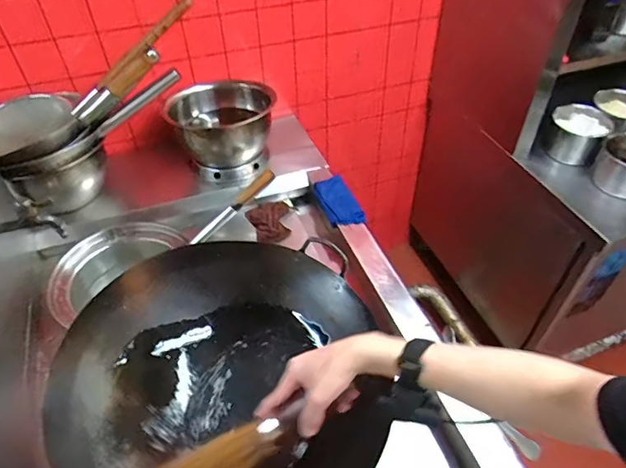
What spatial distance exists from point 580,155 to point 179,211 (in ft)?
3.568

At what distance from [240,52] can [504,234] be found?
3.303 feet

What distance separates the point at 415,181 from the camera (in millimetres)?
2011

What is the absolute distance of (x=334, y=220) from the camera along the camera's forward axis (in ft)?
3.774

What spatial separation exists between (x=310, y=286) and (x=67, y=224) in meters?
0.741

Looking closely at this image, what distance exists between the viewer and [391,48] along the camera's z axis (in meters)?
1.570

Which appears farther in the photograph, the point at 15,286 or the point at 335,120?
the point at 335,120

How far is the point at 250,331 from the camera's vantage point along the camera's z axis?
871mm

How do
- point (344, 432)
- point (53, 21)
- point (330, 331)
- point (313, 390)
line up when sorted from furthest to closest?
point (53, 21) → point (330, 331) → point (344, 432) → point (313, 390)

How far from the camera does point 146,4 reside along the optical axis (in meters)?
1.179

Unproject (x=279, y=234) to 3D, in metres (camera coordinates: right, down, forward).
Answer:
(-0.083, 0.000, 1.148)

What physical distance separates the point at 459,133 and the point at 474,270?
1.721 ft

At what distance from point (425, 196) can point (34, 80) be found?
55.36 inches

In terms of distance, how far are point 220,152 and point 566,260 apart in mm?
1058

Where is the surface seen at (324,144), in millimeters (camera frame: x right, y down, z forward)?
(44, -351, 1830)

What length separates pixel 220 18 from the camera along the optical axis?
1280 mm

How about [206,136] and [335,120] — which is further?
[335,120]

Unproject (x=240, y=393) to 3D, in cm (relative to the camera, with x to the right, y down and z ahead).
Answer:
(-12.7, 28.0, 80.9)

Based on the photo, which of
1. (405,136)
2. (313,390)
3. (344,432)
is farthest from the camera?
(405,136)

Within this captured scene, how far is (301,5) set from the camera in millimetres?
1342

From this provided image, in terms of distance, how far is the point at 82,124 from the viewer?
109.0 centimetres

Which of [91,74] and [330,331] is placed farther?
[91,74]

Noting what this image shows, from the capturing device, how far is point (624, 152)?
1.209 meters
